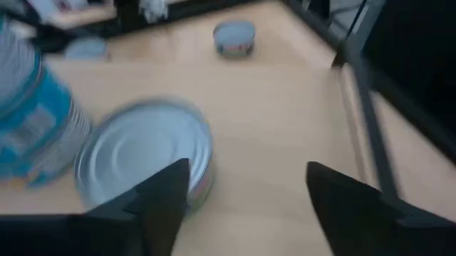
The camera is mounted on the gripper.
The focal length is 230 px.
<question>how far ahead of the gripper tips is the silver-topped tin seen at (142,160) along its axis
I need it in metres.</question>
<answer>About 0.026m, forward only.</answer>
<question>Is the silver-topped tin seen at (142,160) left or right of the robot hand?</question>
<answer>From what I can see, left.</answer>
